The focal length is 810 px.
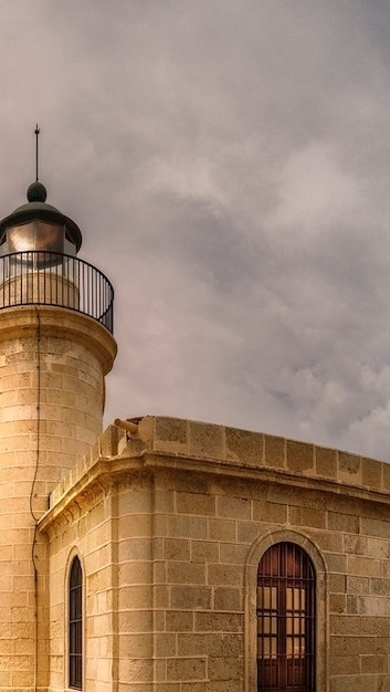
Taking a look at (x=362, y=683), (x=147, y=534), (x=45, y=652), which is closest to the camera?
(x=147, y=534)

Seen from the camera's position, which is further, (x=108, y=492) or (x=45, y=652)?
(x=45, y=652)

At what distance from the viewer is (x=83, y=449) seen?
47.6ft

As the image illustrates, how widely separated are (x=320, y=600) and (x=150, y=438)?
3.25 metres

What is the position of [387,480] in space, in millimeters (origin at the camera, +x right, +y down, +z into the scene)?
(2607, 1829, 11101)

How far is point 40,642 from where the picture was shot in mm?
13441

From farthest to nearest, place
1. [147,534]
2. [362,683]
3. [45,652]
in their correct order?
1. [45,652]
2. [362,683]
3. [147,534]

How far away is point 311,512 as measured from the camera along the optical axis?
10.2 meters

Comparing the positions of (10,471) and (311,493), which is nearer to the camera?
(311,493)

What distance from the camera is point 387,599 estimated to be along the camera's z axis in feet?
36.2

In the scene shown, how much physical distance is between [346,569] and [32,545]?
572 centimetres

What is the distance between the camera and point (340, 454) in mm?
10551

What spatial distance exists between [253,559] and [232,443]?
1385 mm

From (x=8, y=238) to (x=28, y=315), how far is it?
2.24 meters

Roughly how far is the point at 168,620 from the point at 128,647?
512 millimetres

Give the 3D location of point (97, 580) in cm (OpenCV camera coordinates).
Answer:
(-118, 286, 987)

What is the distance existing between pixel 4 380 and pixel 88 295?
2263 mm

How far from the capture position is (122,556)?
355 inches

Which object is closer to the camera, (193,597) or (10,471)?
(193,597)

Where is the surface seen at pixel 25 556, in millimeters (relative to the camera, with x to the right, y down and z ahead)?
(-2863, 3568, 13728)

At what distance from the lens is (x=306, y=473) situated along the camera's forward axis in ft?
32.9

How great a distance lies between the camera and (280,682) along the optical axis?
9.74m

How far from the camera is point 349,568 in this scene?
10566 mm
